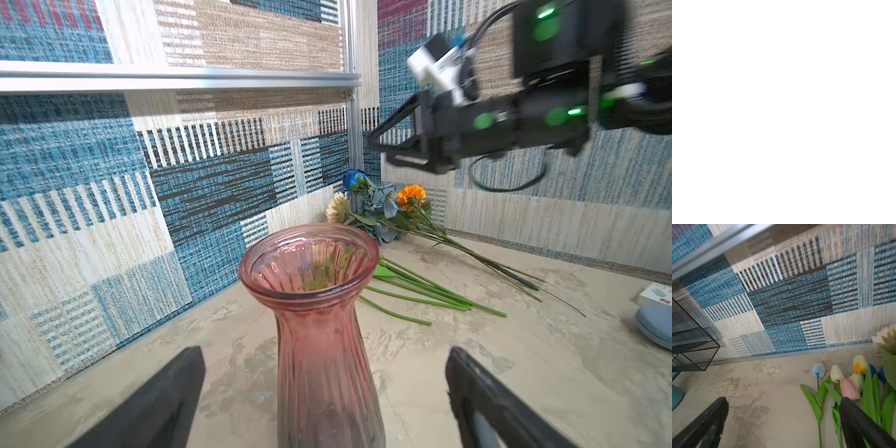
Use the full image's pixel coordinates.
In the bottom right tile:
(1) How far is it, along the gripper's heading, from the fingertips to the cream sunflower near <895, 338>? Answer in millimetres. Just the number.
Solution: 179
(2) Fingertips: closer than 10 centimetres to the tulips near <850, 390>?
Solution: no
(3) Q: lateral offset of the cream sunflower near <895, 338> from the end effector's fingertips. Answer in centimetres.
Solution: right by 24.7
